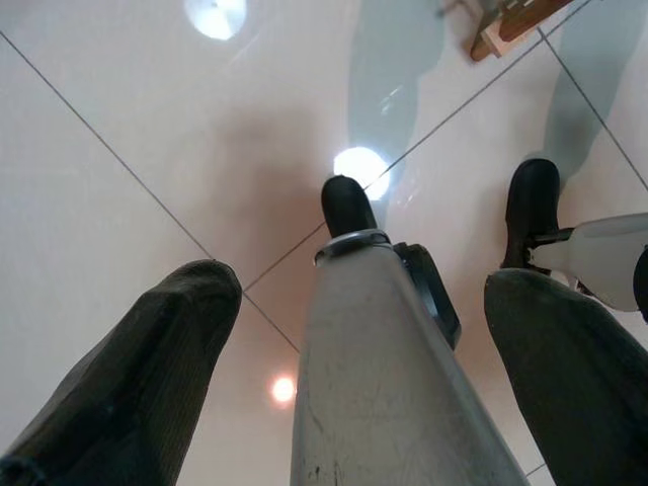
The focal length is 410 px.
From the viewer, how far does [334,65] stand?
0.58 m

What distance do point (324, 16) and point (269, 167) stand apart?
0.23 m

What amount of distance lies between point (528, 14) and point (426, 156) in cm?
22.9

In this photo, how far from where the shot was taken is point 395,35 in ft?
1.87

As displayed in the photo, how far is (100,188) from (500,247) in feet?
2.08

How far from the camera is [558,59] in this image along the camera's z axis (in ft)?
1.91

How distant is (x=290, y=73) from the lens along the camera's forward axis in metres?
0.58

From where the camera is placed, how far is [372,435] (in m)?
0.12

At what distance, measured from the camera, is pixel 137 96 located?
0.59 meters

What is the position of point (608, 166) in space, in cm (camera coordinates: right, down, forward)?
(42.0, -11.9, 61.8)

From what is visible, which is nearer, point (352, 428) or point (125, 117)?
point (352, 428)

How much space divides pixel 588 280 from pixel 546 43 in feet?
1.17

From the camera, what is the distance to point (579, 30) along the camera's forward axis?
57.3 cm

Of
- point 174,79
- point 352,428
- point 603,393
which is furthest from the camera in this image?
point 174,79

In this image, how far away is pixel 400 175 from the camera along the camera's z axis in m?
0.62

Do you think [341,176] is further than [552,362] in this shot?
Yes

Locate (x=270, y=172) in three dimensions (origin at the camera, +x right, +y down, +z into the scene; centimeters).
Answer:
(-9.4, -10.9, 61.9)

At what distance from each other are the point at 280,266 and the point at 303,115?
0.24 meters

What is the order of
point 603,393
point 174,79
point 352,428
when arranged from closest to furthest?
point 603,393 < point 352,428 < point 174,79

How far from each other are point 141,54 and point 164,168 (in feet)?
0.54

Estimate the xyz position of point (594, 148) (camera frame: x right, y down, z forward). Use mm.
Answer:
(396, -146, 611)

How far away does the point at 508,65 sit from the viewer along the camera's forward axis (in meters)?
0.58

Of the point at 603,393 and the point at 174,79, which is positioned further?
the point at 174,79
